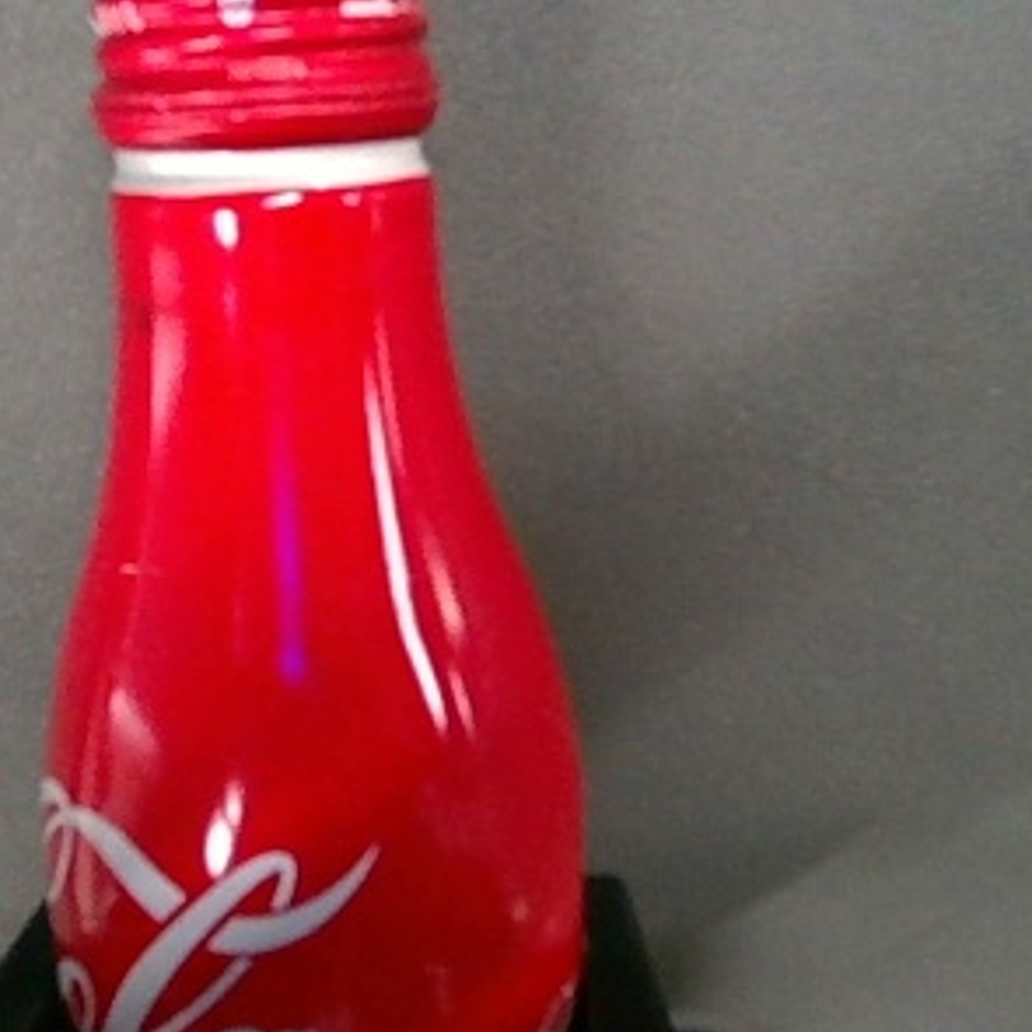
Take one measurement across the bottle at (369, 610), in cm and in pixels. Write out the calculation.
True size ≈ 4.0 cm
Opposite edges: (75, 610), (536, 610)
Apparent size = 536 − 75 = 461 px
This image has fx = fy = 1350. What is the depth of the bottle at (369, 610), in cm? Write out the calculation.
Depth = focal length × true size / apparent size = 1350 × 4.0 / 461 = 11.7 cm
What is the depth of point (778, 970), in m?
0.163
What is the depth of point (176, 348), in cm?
10.8
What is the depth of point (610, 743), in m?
0.155
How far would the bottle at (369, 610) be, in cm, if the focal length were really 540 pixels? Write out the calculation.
Depth = focal length × true size / apparent size = 540 × 4.0 / 461 = 4.7 cm
